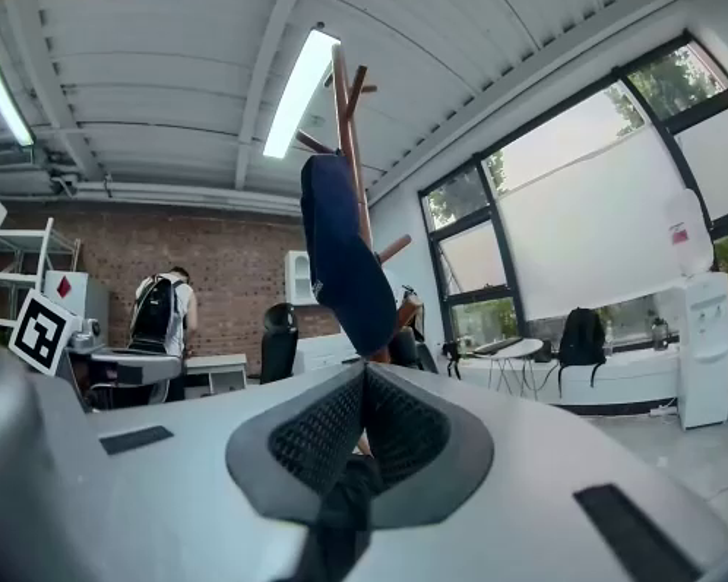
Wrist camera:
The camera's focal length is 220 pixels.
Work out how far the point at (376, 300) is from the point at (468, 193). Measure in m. Roughly 2.46 m in a straight line.
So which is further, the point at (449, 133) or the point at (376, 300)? The point at (449, 133) is more distant.
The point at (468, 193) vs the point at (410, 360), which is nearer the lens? The point at (410, 360) is closer.
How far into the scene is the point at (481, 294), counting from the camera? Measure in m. I'd say 2.14 m.
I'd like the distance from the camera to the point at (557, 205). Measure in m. That's 1.41 m.
